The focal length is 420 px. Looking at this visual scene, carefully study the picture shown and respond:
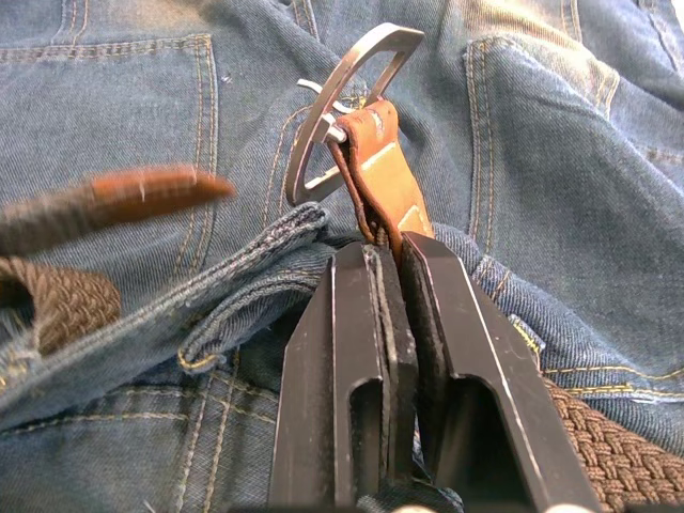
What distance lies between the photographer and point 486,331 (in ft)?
0.206

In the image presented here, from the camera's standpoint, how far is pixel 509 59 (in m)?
0.217

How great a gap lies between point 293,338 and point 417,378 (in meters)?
0.020

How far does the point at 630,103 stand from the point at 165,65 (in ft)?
0.918

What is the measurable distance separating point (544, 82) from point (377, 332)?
196mm

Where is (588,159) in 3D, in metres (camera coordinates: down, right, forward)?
(-0.039, 0.106, 0.178)

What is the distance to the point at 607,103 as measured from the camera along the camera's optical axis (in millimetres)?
248

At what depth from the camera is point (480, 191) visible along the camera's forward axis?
0.195 m

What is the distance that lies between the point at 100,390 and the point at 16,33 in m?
0.260

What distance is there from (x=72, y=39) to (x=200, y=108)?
10.7 cm

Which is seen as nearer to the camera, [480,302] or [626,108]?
[480,302]

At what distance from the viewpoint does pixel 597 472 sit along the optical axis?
8.0 cm

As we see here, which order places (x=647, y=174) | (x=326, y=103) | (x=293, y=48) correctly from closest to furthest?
(x=326, y=103), (x=647, y=174), (x=293, y=48)

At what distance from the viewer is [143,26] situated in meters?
0.257

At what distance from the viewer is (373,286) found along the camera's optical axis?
0.072 meters

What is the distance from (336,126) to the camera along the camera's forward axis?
88 millimetres

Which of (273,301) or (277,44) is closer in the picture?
(273,301)

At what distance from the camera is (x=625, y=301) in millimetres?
153

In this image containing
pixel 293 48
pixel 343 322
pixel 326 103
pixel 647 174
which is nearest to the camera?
pixel 343 322

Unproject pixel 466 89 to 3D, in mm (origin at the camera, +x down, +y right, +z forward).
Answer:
(-86, 67, 222)

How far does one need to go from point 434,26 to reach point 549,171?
122 millimetres

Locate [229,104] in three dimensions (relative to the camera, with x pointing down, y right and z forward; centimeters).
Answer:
(-7.7, -5.9, 22.0)

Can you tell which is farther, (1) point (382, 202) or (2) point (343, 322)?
(1) point (382, 202)
